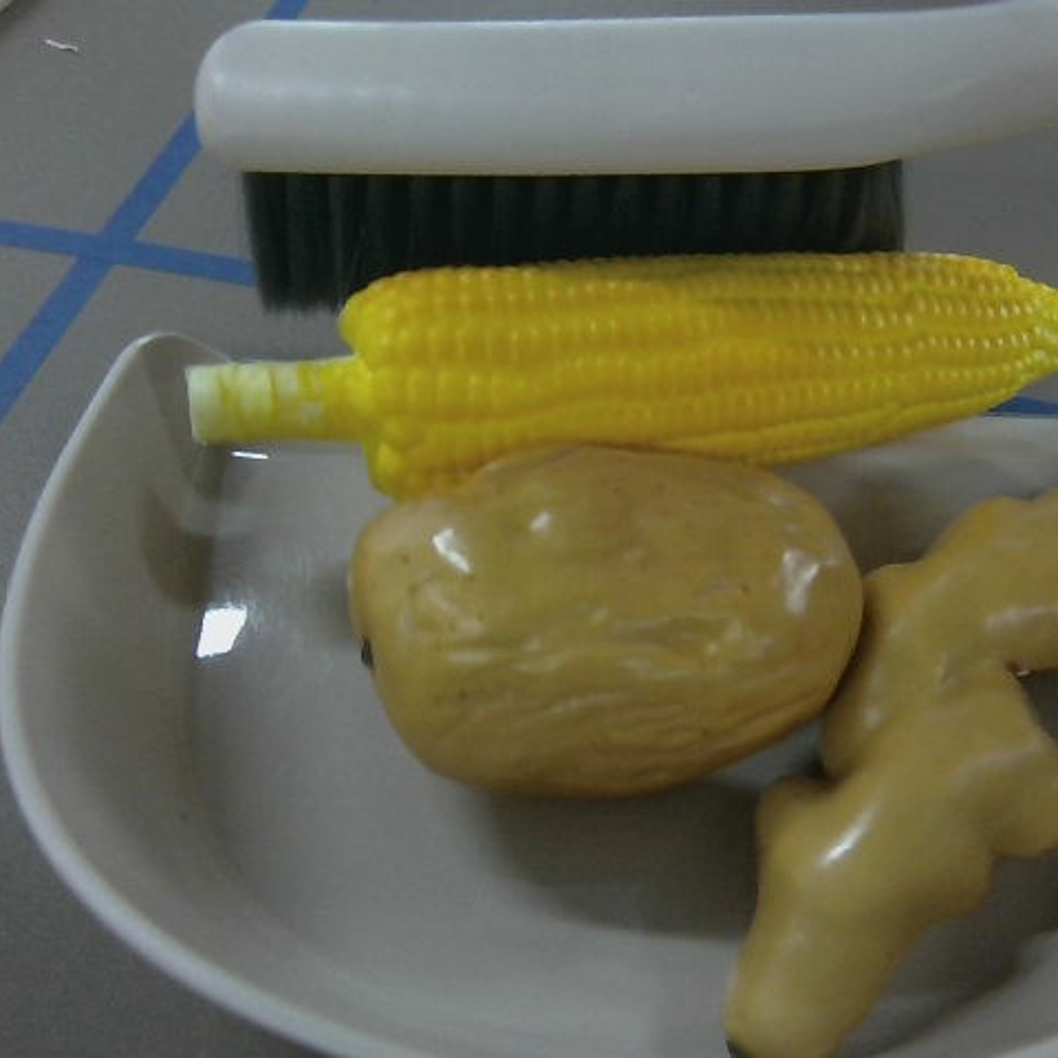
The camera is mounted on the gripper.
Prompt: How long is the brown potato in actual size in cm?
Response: 8.8 cm

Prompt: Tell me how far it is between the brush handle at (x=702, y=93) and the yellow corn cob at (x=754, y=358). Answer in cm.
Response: 4.7 cm

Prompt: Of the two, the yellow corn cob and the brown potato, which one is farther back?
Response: The yellow corn cob

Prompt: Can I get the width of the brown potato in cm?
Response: 5.8 cm

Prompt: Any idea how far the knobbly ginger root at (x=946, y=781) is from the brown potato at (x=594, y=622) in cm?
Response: 6.8 cm

